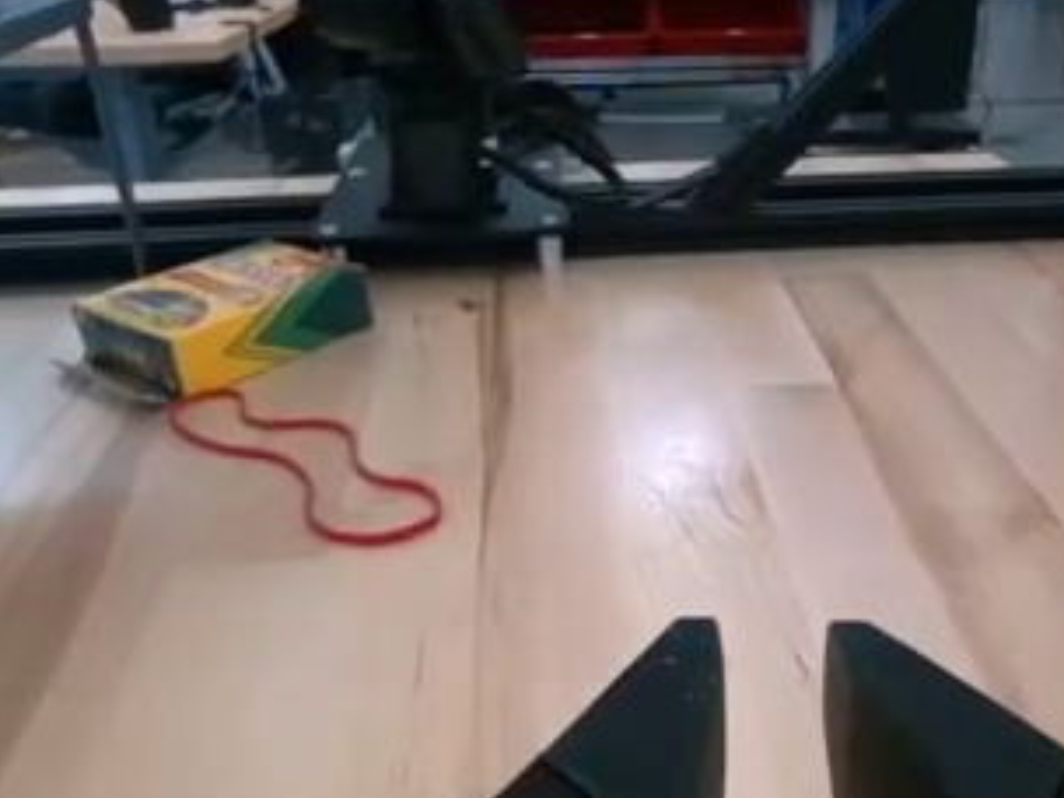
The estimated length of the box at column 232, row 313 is 12.0 centimetres.
